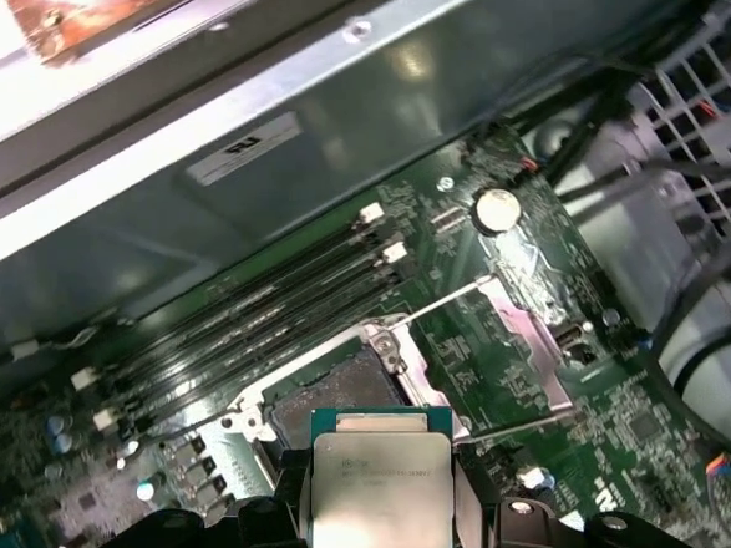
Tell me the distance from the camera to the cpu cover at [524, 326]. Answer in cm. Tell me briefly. Looks like 23.5 cm.
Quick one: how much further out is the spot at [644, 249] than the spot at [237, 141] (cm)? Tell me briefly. The gap is 13.4 cm.
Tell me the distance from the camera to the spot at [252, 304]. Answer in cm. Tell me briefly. Roughly 23.1 cm from the viewpoint.
